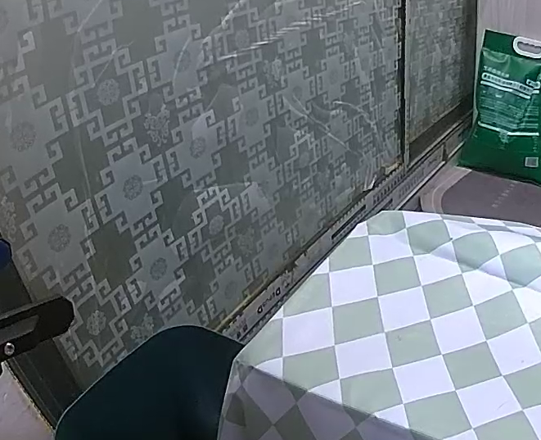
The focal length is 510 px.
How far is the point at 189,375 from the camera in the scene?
1.910 ft

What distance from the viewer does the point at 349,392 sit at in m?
0.236

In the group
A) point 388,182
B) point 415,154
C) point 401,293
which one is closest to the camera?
point 401,293

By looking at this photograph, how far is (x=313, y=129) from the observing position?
86.0 cm

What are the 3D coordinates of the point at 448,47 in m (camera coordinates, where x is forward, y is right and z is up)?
(1.354, 0.492, 0.524)

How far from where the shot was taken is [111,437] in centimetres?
52.2

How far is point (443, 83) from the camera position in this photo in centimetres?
137.6

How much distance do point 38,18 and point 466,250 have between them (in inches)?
17.51

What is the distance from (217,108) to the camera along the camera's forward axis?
670 millimetres

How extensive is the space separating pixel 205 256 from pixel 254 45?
1.005ft

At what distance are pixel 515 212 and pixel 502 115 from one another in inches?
12.09

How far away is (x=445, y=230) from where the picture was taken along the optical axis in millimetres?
347

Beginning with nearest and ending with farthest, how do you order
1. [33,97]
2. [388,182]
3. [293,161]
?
[33,97]
[293,161]
[388,182]

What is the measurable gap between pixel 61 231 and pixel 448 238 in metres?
0.396

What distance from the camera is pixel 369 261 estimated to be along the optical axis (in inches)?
13.14

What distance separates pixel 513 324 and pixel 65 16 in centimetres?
48.9

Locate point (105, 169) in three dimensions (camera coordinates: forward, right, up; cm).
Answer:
(55.0, -18.8, 6.1)

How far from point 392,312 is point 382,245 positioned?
6.6 centimetres

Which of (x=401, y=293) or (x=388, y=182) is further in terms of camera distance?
(x=388, y=182)

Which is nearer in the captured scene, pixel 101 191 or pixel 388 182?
pixel 101 191

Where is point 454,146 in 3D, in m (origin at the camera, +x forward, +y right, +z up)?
(1.428, 0.539, 0.232)

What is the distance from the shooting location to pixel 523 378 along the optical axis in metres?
0.232

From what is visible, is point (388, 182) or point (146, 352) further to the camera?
point (388, 182)
